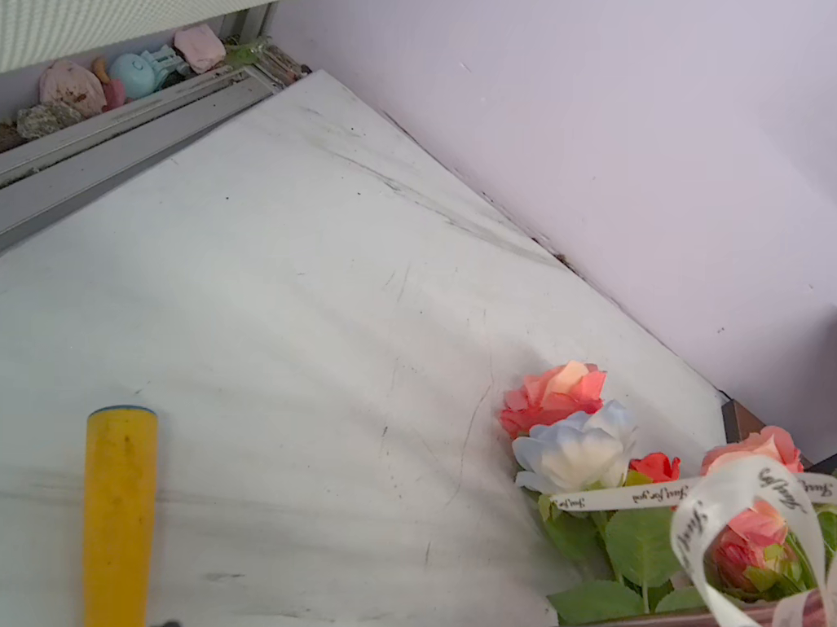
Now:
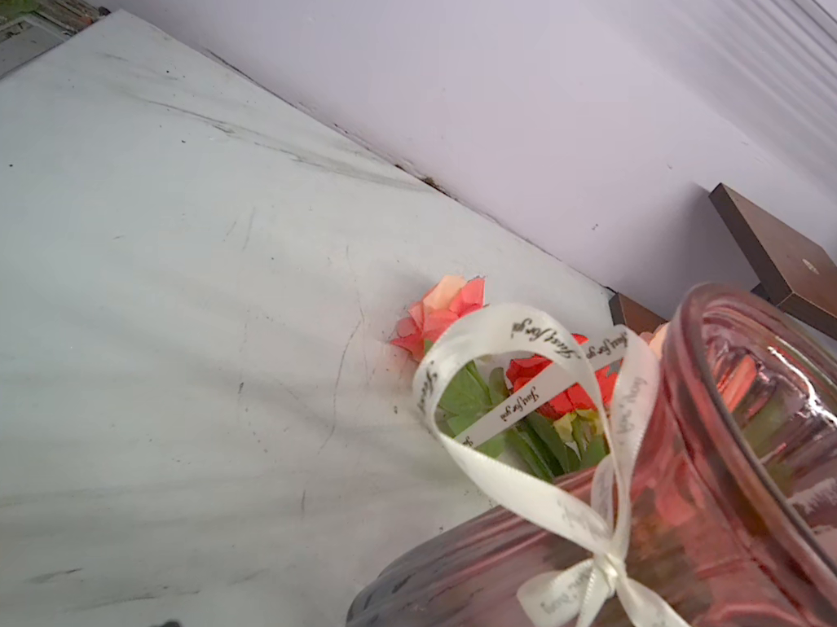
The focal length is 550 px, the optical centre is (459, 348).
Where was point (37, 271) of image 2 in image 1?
[238, 295]
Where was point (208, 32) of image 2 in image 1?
[389, 97]
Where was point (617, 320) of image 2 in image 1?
[729, 428]
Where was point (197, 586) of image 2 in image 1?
[333, 615]
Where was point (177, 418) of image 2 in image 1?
[331, 450]
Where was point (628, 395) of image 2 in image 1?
out of view
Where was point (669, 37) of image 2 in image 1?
[832, 163]
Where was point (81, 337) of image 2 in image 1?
[264, 360]
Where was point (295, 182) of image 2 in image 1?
[446, 243]
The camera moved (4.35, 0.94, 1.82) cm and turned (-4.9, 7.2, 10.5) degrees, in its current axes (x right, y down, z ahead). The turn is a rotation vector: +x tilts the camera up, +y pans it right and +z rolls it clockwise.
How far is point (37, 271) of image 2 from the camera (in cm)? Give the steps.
Same point in image 1: (238, 295)
Lens distortion: small
Without the rotation = (238, 295) rotated by (4.9, -7.2, -10.5) degrees = (140, 293)
Disparity in x = 140 − 37 = 103 px
Pixels from centre = 140 − 459 = -319 px
Depth = (focal length × move right − pixels from centre × move ahead) / disparity = (550 × 4.35 − (-319) × 1.82) / 103 = (2392.5 − (-580.58)) / 103 = 2973.08 / 103 = 28.9 cm
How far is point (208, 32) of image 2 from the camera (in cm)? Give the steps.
Same point in image 1: (389, 97)
Lens distortion: small, but non-square pixels can throw off triangulation
Depth by eye ≈ 49.0 cm
